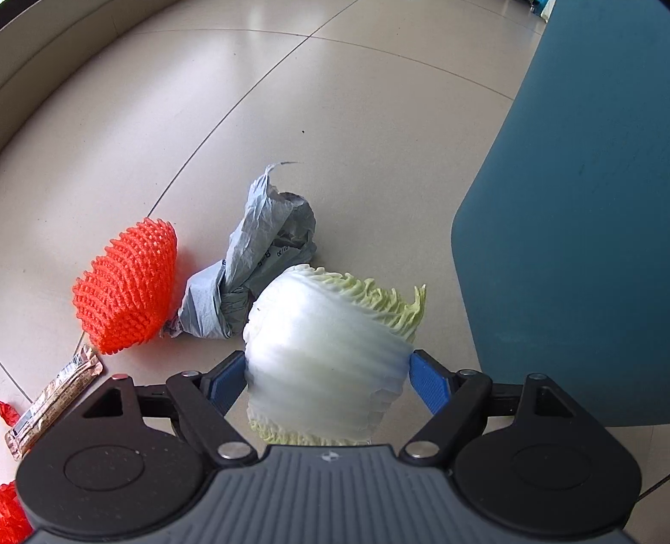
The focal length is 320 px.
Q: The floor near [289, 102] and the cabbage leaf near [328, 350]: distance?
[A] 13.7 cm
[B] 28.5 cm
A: [B] 28.5 cm
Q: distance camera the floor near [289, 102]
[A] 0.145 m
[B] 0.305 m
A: [B] 0.305 m
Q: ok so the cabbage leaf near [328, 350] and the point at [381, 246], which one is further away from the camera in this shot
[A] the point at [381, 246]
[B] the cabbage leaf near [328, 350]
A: [A] the point at [381, 246]
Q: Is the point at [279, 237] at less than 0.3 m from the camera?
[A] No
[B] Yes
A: [B] Yes
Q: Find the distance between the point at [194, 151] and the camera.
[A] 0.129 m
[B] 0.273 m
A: [B] 0.273 m
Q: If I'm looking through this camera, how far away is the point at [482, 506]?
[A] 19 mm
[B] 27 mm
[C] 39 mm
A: [C] 39 mm
